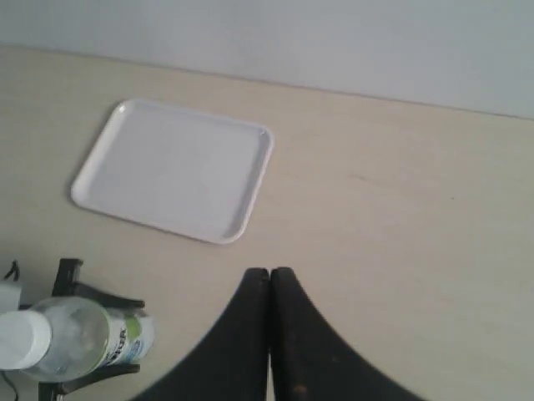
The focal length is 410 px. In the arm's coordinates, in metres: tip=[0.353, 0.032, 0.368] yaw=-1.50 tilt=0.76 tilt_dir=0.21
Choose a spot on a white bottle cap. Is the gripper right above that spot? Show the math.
White bottle cap: at (25, 329)
Where the gripper would land: (304, 343)
Gap right in the picture ≈ -0.189 m
Gap up in the picture ≈ 0.002 m
Picture right, in the arm's axes = (cos(yaw), sin(yaw)) = (cos(-1.50), sin(-1.50)) = (0.071, -0.997)
Picture up, in the arm's axes = (-sin(yaw), cos(yaw)) = (0.997, 0.071)
Move = gap right * picture right + gap up * picture up = -0.189 * (0.071, -0.997) + 0.002 * (0.997, 0.071) = (-0.011, 0.189) m
Target = tip + move = (0.353, 0.032) + (-0.011, 0.189) = (0.342, 0.221) m
Length of the move = sqrt((-0.011)^2 + 0.189^2) = 0.189 m
Lined up (within 0.02 m)? 0.189 >= 0.02, so no
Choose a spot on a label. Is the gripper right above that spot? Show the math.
Label: at (130, 340)
Where the gripper would land: (304, 343)
Gap right in the picture ≈ -0.176 m
Gap up in the picture ≈ 0.000 m
Picture right, in the arm's axes = (cos(yaw), sin(yaw)) = (cos(-1.50), sin(-1.50)) = (0.071, -0.997)
Picture up, in the arm's axes = (-sin(yaw), cos(yaw)) = (0.997, 0.071)
Move = gap right * picture right + gap up * picture up = -0.176 * (0.071, -0.997) + 0.000 * (0.997, 0.071) = (-0.012, 0.175) m
Target = tip + move = (0.353, 0.032) + (-0.012, 0.175) = (0.341, 0.207) m
Length of the move = sqrt((-0.012)^2 + 0.175^2) = 0.175 m
Lined up (within 0.02 m)? 0.175 >= 0.02, so no
